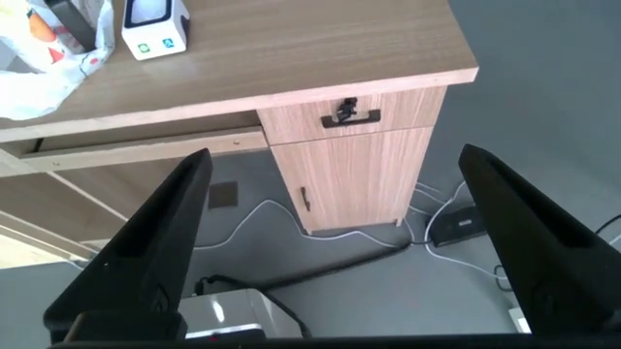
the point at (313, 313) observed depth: 1.004 metres
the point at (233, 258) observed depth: 1.077 metres
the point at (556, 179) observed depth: 1.166 metres
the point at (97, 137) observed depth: 0.613 metres
